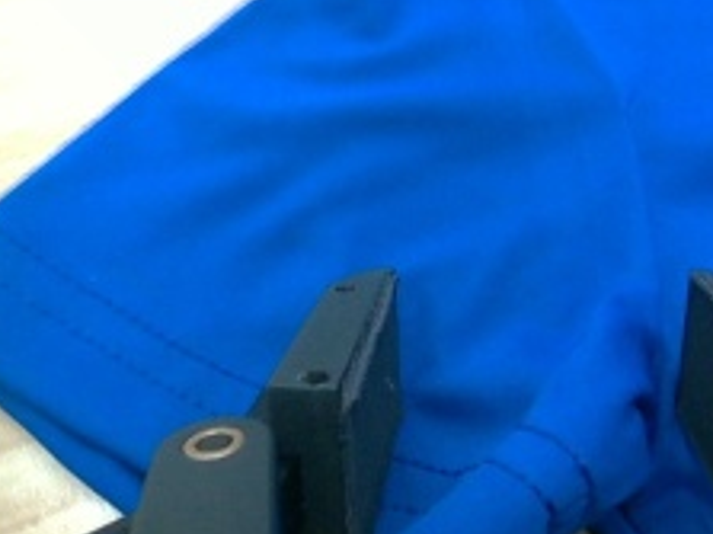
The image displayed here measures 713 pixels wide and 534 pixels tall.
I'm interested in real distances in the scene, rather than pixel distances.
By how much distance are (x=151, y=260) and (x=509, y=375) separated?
5.4cm

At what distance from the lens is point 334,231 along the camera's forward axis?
0.350ft

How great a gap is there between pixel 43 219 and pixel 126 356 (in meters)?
0.027

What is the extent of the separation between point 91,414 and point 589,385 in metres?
0.066

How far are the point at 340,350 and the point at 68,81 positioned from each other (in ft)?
0.315

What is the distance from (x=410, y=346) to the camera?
0.319ft

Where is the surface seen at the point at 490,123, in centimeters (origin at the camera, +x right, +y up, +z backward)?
(2.3, 2.5, -11.8)

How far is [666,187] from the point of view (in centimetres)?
10.9

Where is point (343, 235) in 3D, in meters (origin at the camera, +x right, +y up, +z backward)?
(-0.001, 0.005, -0.106)

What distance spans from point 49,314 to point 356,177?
0.047 meters

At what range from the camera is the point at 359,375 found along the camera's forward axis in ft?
0.245

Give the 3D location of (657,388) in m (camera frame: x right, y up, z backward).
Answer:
(0.042, -0.017, -0.090)

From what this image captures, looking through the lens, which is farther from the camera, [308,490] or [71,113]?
[71,113]

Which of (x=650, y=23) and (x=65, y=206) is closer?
(x=65, y=206)

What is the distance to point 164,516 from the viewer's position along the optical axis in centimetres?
6.0

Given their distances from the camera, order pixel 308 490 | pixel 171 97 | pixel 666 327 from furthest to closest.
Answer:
1. pixel 171 97
2. pixel 666 327
3. pixel 308 490

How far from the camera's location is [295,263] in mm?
105

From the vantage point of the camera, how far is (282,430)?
0.071 metres

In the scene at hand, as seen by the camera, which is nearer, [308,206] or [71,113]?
[308,206]

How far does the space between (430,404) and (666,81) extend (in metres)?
0.077

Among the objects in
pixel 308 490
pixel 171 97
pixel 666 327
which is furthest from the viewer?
pixel 171 97

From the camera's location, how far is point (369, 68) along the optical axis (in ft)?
0.411

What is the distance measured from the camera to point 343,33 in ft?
0.435
